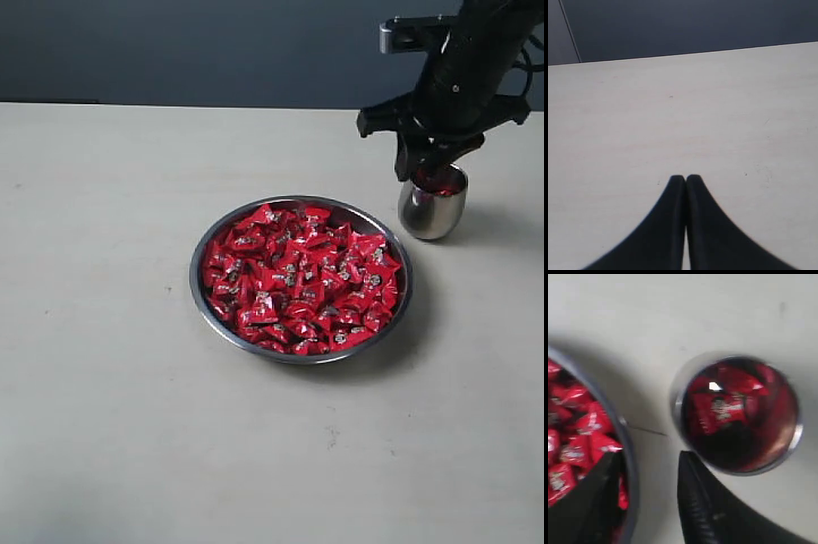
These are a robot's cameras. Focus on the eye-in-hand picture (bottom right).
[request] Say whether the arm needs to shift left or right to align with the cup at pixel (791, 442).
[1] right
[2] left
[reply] 1
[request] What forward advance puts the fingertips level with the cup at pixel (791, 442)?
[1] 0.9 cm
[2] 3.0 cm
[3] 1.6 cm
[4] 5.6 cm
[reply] 2
